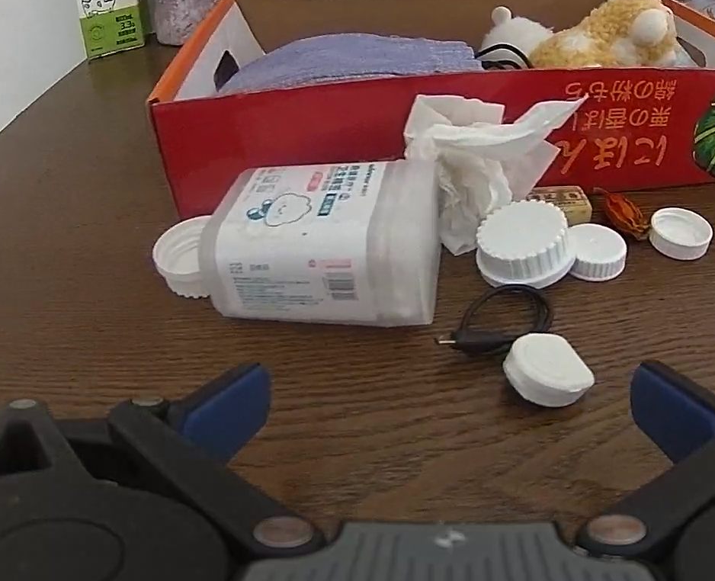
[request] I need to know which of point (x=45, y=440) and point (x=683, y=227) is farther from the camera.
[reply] point (x=683, y=227)
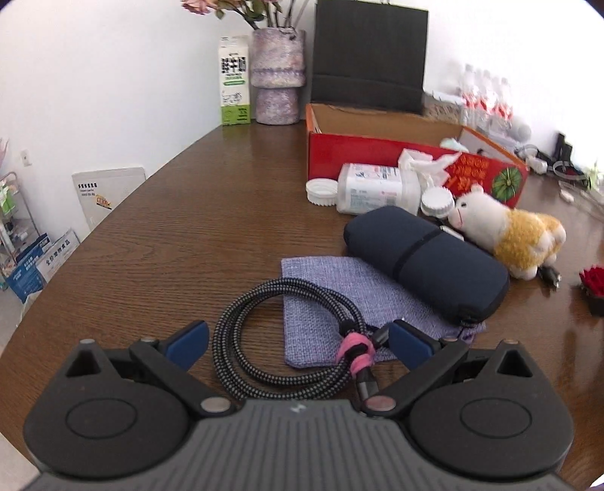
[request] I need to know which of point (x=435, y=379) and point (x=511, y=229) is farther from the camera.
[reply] point (x=511, y=229)
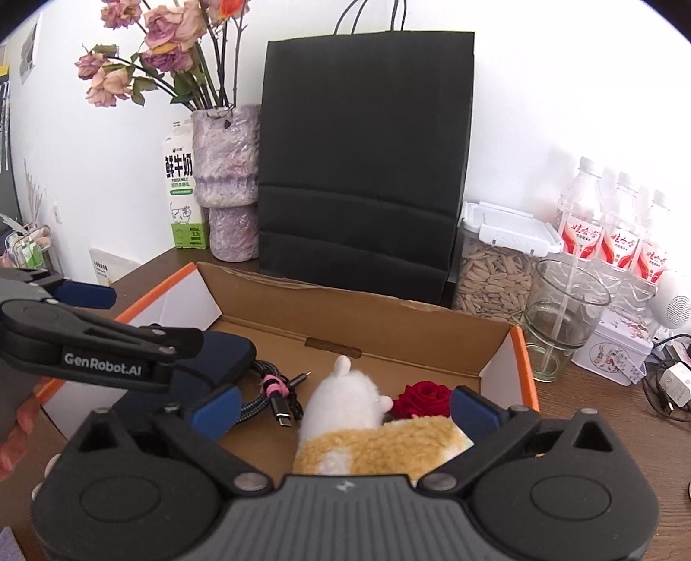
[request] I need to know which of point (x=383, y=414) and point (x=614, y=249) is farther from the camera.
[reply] point (x=614, y=249)
